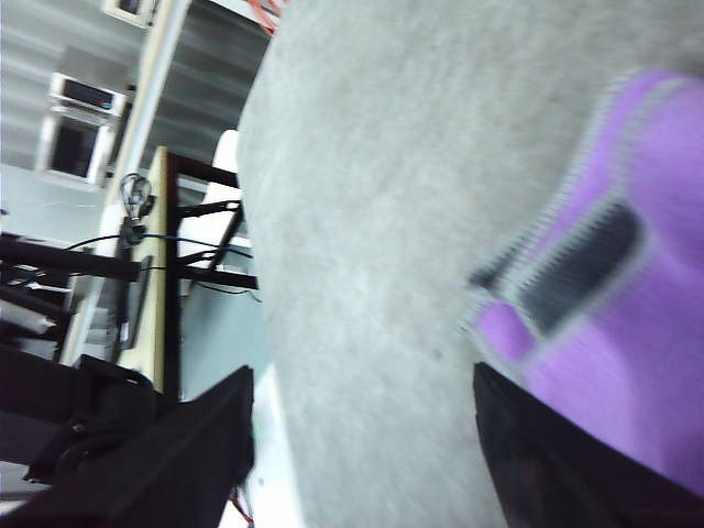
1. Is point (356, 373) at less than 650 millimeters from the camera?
yes
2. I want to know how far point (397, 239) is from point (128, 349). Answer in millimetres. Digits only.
942
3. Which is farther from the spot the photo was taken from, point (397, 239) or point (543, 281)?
point (397, 239)
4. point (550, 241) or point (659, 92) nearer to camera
point (659, 92)
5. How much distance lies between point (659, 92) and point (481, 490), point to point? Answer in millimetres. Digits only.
154
